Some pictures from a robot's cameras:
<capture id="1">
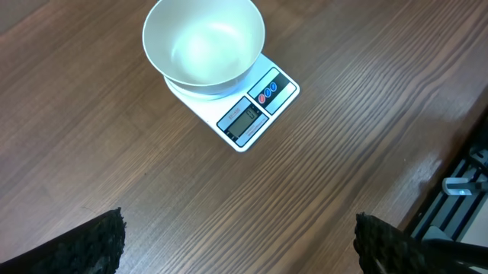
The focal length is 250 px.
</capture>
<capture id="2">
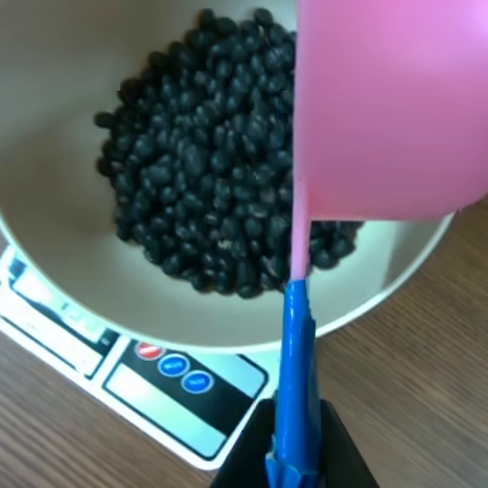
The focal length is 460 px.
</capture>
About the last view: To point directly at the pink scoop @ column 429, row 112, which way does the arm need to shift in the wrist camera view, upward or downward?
Up.
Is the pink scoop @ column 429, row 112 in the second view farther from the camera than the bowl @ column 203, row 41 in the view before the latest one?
No.
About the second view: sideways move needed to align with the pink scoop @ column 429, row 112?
Right 23 millimeters.
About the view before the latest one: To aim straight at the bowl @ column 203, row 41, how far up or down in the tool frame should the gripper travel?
Up 36 millimeters.
